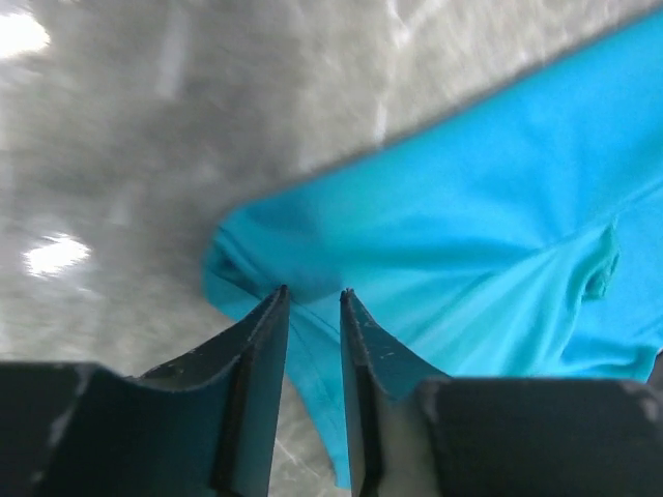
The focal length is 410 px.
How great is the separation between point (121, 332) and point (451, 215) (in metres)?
0.145

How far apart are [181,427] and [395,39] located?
0.474 feet

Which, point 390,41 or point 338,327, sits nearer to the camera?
point 390,41

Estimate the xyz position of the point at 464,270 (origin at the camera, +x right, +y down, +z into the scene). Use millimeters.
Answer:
(66, 10, 200)

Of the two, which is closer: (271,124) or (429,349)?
(271,124)

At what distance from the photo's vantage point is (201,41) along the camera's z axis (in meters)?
0.121

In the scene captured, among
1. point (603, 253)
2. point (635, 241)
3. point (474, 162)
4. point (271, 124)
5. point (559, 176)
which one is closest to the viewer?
point (271, 124)

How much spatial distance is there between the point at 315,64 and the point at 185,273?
88 millimetres

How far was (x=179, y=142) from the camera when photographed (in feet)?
0.427

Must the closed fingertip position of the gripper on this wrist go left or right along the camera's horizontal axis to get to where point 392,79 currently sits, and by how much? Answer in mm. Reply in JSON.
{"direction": "right", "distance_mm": 29}

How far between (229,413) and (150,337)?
10.0 cm

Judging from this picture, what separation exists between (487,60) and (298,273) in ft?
0.389

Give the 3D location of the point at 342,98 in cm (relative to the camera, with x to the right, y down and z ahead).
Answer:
(0.5, -5.6, 14.8)

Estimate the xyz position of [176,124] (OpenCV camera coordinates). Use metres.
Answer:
(-0.048, -0.040, 0.128)

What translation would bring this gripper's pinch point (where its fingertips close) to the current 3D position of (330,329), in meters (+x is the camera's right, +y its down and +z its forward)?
(0.006, 0.018, 0.035)

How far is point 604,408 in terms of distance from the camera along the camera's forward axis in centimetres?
3.2

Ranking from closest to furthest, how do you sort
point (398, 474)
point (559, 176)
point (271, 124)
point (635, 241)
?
1. point (398, 474)
2. point (271, 124)
3. point (559, 176)
4. point (635, 241)

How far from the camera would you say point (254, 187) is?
0.148m

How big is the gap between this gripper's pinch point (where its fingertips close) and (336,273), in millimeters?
26

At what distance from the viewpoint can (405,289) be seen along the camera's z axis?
19.0 centimetres

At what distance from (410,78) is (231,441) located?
0.461ft

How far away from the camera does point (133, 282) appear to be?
143 mm

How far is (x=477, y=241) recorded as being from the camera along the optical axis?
0.199m

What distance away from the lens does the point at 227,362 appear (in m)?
0.080

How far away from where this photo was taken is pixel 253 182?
14.7 cm

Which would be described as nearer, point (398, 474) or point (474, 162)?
point (398, 474)

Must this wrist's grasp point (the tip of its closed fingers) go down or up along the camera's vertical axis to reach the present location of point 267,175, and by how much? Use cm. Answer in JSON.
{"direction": "up", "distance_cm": 4.5}
